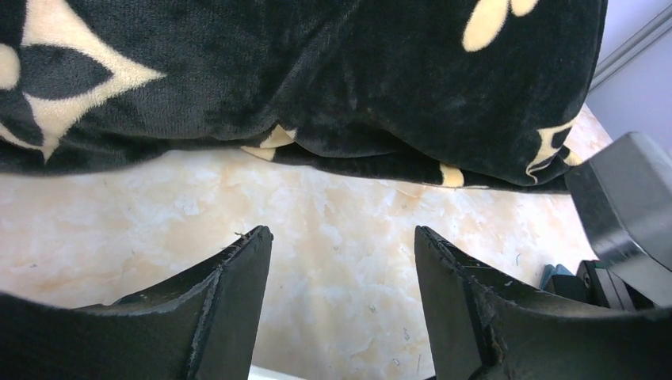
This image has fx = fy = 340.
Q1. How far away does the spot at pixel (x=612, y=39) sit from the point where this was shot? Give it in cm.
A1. Estimated at 66.2 centimetres.

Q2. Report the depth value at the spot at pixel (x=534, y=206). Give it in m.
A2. The spot at pixel (x=534, y=206) sits about 0.467 metres away.

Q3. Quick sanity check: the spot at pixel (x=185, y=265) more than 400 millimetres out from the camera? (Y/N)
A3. N

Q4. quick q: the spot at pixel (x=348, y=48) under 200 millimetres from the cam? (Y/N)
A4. N

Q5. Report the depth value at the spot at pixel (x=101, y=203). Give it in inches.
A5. The camera is 10.4 inches from the spot at pixel (x=101, y=203).

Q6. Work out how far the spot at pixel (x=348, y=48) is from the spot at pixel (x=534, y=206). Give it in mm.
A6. 364 millimetres

